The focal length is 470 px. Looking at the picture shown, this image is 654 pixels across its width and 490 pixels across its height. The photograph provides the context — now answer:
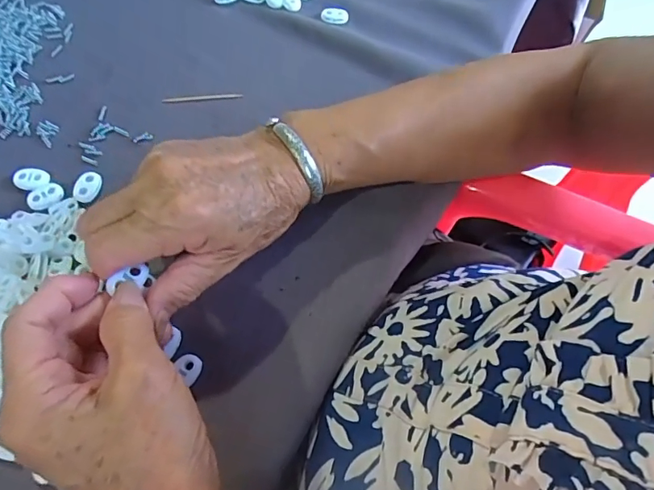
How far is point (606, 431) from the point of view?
161mm

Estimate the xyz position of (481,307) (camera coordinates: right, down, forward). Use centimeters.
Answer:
(9.3, 3.8, 28.3)

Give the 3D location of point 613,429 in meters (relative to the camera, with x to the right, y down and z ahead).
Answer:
(0.098, 0.063, 0.161)

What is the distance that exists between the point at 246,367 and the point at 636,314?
0.195 meters

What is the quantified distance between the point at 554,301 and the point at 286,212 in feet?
0.500

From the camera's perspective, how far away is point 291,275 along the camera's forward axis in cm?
29.7

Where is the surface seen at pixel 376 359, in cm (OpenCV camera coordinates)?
(2.9, 6.7, 27.4)

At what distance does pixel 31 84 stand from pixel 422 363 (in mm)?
348

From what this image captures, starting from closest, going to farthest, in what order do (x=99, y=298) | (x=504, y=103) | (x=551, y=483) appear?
1. (x=551, y=483)
2. (x=99, y=298)
3. (x=504, y=103)

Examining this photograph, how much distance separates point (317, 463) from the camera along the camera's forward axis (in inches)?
10.22

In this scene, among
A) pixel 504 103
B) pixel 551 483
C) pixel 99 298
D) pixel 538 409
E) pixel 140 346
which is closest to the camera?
pixel 551 483

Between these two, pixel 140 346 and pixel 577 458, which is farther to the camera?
pixel 140 346

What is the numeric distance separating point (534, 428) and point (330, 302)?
0.146 m

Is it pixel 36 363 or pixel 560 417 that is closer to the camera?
pixel 560 417

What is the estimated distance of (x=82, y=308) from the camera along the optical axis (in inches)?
8.94

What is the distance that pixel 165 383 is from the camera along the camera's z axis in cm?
19.3

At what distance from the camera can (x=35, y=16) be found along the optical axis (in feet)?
1.275

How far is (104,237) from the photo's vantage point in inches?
8.78

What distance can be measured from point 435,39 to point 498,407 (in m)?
0.317

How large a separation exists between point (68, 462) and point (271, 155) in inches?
6.60

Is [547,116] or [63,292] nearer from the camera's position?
[63,292]

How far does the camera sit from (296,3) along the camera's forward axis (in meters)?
0.402

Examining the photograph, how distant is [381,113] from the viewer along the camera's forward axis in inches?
11.22
